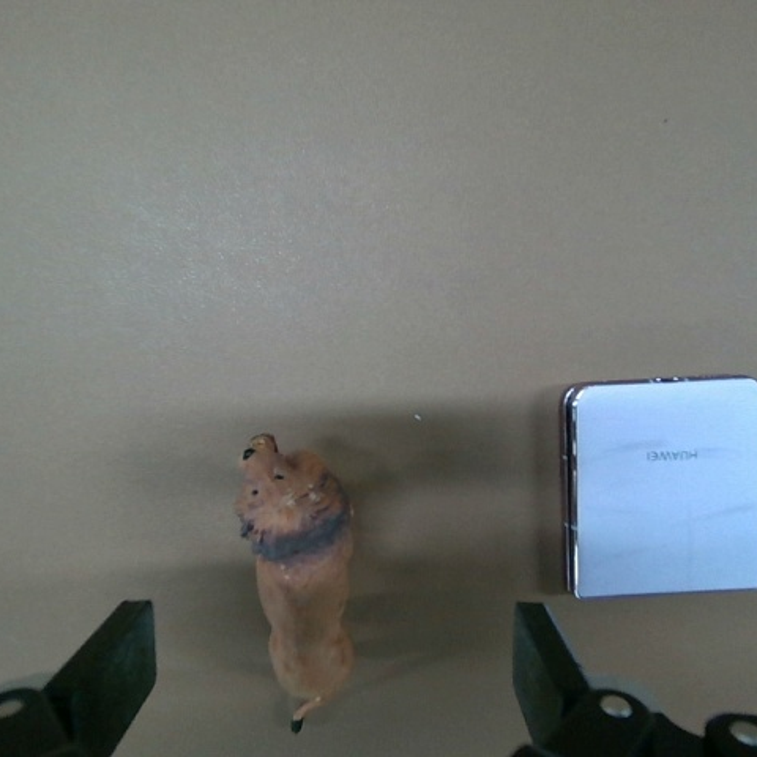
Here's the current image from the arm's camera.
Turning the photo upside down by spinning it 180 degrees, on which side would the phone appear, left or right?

left

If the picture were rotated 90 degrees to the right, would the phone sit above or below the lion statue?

below

